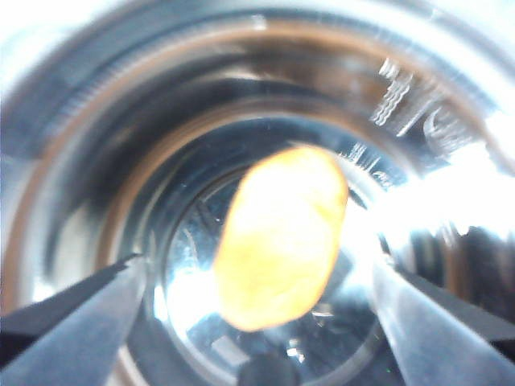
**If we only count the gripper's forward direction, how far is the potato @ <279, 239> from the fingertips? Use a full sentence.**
For the fingertips to be even with the potato @ <279, 239>, the arm must advance 1.7 centimetres.

